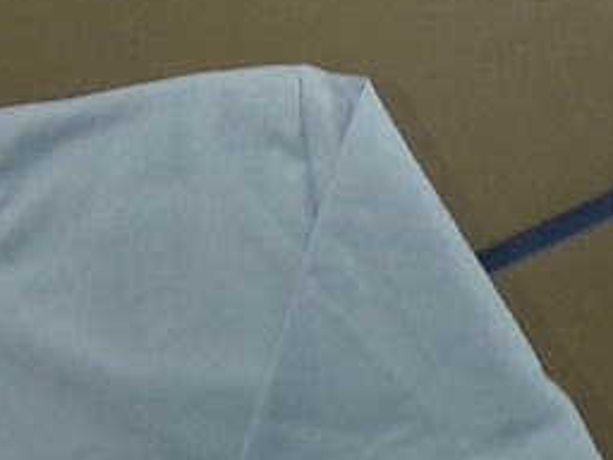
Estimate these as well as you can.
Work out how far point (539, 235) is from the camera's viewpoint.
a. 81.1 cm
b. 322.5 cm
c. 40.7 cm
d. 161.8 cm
c
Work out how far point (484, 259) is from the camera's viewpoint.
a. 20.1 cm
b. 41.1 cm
b
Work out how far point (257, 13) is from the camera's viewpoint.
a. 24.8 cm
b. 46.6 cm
b
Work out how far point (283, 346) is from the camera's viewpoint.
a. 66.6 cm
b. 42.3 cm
b
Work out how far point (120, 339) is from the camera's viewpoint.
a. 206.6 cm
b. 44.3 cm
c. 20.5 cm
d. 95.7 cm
b
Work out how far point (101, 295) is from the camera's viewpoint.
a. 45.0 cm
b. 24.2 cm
a
